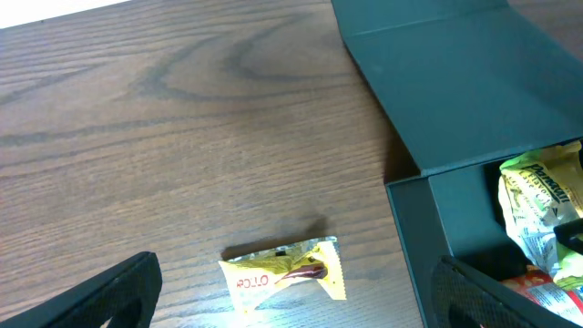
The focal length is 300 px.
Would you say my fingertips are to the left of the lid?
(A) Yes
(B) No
A
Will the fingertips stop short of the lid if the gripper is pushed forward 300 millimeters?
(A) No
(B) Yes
A
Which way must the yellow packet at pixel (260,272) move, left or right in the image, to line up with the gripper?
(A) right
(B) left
A
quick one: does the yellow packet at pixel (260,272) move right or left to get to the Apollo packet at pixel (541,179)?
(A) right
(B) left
A
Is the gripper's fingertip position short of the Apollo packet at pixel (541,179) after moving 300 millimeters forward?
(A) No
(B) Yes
A
